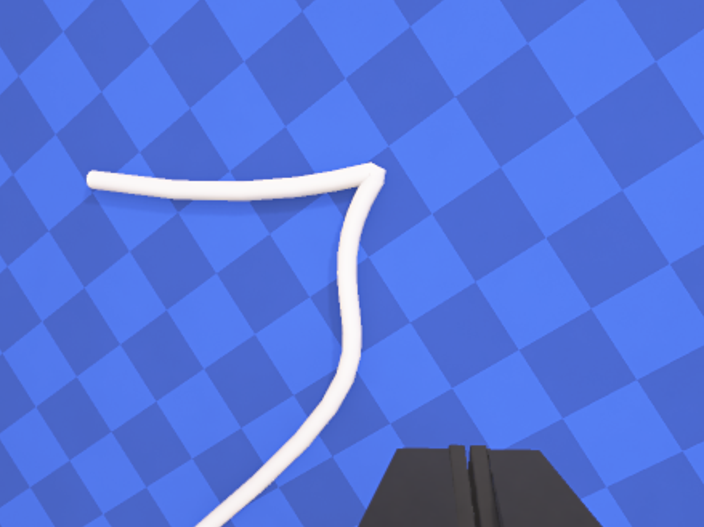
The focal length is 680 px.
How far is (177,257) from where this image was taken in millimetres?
232

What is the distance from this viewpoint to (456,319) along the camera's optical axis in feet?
0.665

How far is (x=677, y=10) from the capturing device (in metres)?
0.175

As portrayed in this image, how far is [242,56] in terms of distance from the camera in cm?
21.7

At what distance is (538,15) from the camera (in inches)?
7.35

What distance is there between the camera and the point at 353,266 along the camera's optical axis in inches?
8.15

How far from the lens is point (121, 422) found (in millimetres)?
248

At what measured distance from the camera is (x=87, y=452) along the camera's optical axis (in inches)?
10.02

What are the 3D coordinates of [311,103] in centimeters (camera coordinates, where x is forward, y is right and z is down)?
(21.1, -1.2, -4.8)

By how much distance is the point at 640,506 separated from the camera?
19.0 centimetres

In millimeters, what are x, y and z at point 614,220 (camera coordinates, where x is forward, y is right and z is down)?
(185, 72, -12)
